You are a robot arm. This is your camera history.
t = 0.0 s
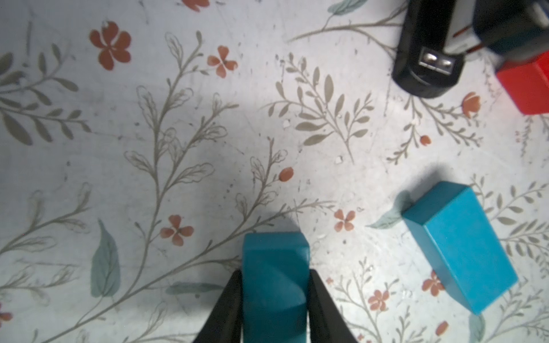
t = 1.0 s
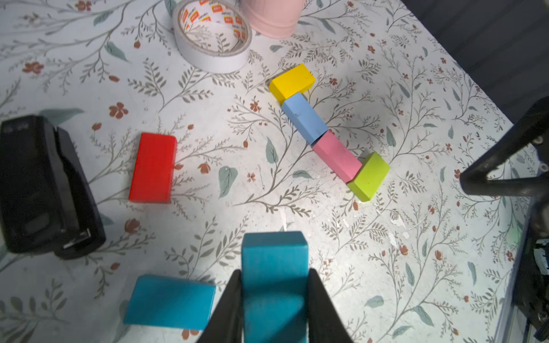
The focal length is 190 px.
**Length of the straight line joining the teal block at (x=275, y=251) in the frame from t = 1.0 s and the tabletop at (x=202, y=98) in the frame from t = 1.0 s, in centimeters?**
Roughly 20.0 centimeters in a straight line.

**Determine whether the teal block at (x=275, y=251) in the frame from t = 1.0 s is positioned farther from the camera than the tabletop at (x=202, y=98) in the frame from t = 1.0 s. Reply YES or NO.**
NO

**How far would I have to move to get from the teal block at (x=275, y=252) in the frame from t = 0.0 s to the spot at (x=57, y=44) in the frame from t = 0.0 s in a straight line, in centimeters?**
roughly 12.0 centimeters

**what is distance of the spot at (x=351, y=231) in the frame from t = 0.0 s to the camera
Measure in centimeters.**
About 10.1 centimeters.

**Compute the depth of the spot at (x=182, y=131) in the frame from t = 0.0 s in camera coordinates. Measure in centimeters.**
About 8.7 centimeters from the camera.

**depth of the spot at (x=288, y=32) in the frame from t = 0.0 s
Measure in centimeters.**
Depth: 8.7 centimeters.

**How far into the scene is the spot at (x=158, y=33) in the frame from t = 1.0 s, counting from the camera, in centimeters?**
It's roughly 23.4 centimeters from the lens.

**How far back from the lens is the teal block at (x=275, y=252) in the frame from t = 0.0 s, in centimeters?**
8.2 centimeters or so.

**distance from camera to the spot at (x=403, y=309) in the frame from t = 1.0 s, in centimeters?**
It's roughly 21.7 centimeters from the lens.

